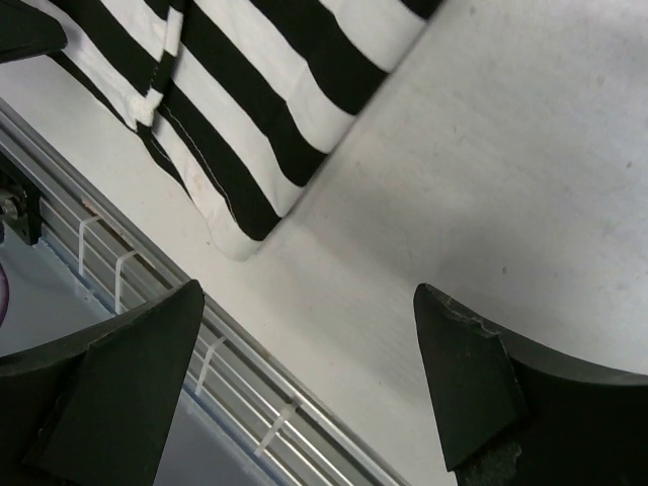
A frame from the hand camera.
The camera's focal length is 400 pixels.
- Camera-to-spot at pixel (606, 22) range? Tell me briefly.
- It's roughly 10.4 cm from the lens.
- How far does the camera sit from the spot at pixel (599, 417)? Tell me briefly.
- It's 5.1 cm away.
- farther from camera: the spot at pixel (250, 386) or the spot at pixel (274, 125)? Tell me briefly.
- The spot at pixel (250, 386) is farther.
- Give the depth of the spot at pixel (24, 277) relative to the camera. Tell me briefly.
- Estimated at 43.1 cm.
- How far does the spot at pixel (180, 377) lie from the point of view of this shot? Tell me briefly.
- It's roughly 12.8 cm from the lens.
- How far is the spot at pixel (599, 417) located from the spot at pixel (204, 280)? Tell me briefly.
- The distance is about 22.7 cm.
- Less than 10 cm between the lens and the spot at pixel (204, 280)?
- no
